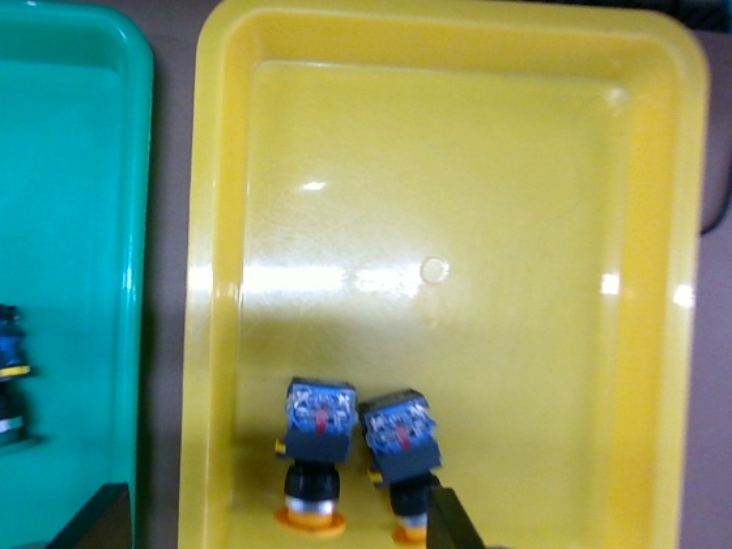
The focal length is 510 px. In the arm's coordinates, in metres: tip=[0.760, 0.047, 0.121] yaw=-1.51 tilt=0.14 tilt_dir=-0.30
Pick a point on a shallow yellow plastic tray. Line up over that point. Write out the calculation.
Shallow yellow plastic tray: pixel (654, 263)
Spot straight below the gripper: (285, 435)
Gap right in the picture ≈ 0.202 m
Gap up in the picture ≈ 0.088 m
Picture right, in the arm's axes = (cos(yaw), sin(yaw)) = (cos(-1.51), sin(-1.51)) = (0.061, -0.998)
Picture up, in the arm's axes = (-sin(yaw), cos(yaw)) = (0.998, 0.061)
Move = gap right × picture right + gap up × picture up = 0.202 × (0.061, -0.998) + 0.088 × (0.998, 0.061) = (0.100, -0.196) m
Goal = tip + move = (0.760, 0.047) + (0.100, -0.196) = (0.860, -0.149) m
Length of the move = √(0.100² + (-0.196)²) = 0.220 m
Already lined up (within 0.02 m)? 0.220 ≥ 0.02, so no
